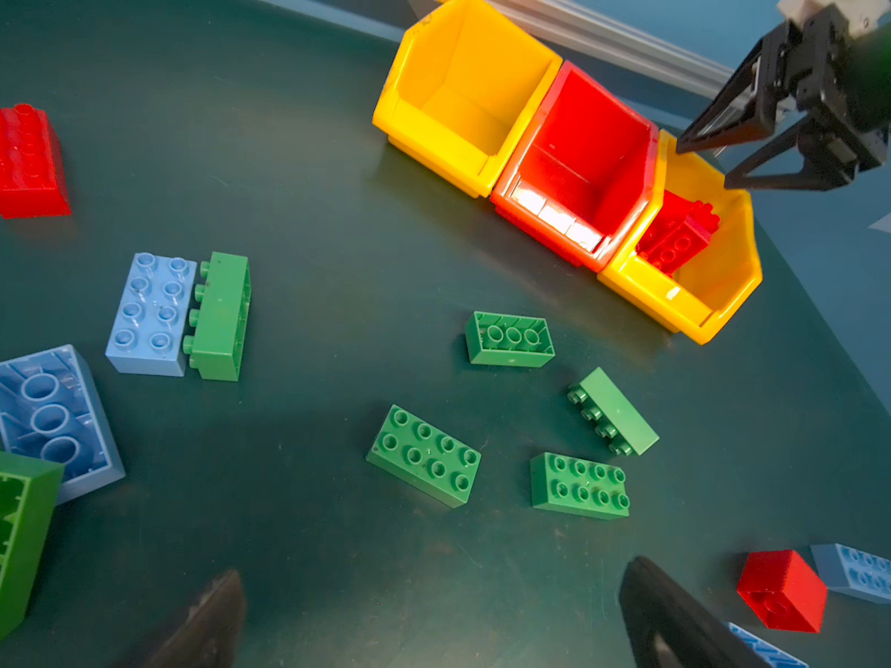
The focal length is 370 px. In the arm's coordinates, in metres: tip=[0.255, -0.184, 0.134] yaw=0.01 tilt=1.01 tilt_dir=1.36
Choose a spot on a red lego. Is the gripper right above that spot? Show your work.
Red lego: at (23, 179)
Where the gripper would land: (340, 588)
Error right in the image ≈ -0.199 m
Error up in the image ≈ 0.188 m
Image right, in the arm's axes = (cos(yaw), sin(yaw)) = (cos(0.01), sin(0.01)) = (1.000, 0.010)
Image up, in the arm's axes = (-sin(yaw), cos(yaw)) = (-0.010, 1.000)
Move = error right * image right + error up * image up = -0.199 * (1.000, 0.010) + 0.188 * (-0.010, 1.000) = (-0.201, 0.186) m
New position = tip + move = (0.255, -0.184) + (-0.201, 0.186) = (0.054, 0.002) m
Length of the move = sqrt((-0.201)^2 + 0.186^2) = 0.274 m
Lined up (within 0.02 m)? 0.274 >= 0.02, so no
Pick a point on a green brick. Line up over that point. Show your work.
Green brick: at (412, 448)
Where the gripper would land: (340, 588)
Error right in the image ≈ 0.032 m
Error up in the image ≈ 0.066 m
Image right, in the arm's axes = (cos(yaw), sin(yaw)) = (cos(0.01), sin(0.01)) = (1.000, 0.010)
Image up, in the arm's axes = (-sin(yaw), cos(yaw)) = (-0.010, 1.000)
Move = error right * image right + error up * image up = 0.032 * (1.000, 0.010) + 0.066 * (-0.010, 1.000) = (0.031, 0.066) m
New position = tip + move = (0.255, -0.184) + (0.031, 0.066) = (0.286, -0.118) m
Length of the move = sqrt(0.031^2 + 0.066^2) = 0.073 m
Lined up before moving (within 0.02 m)? 0.073 >= 0.02, so no
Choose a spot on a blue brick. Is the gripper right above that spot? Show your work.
Blue brick: at (41, 388)
Where the gripper would land: (340, 588)
Error right in the image ≈ -0.149 m
Error up in the image ≈ 0.077 m
Image right, in the arm's axes = (cos(yaw), sin(yaw)) = (cos(0.01), sin(0.01)) = (1.000, 0.010)
Image up, in the arm's axes = (-sin(yaw), cos(yaw)) = (-0.010, 1.000)
Move = error right * image right + error up * image up = -0.149 * (1.000, 0.010) + 0.077 * (-0.010, 1.000) = (-0.150, 0.076) m
New position = tip + move = (0.255, -0.184) + (-0.150, 0.076) = (0.105, -0.108) m
Length of the move = sqrt((-0.150)^2 + 0.076^2) = 0.168 m
Lined up (within 0.02 m)? 0.168 >= 0.02, so no
